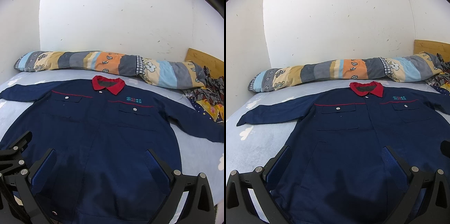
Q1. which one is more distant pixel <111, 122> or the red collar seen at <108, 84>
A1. The red collar seen at <108, 84> sits farther back.

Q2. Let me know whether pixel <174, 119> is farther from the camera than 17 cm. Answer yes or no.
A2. yes

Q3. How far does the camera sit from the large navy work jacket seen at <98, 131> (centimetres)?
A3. Somewhere near 30.3 cm.

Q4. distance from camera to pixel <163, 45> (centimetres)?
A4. 96.9 cm, roughly.

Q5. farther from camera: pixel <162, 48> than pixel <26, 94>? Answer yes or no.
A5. yes

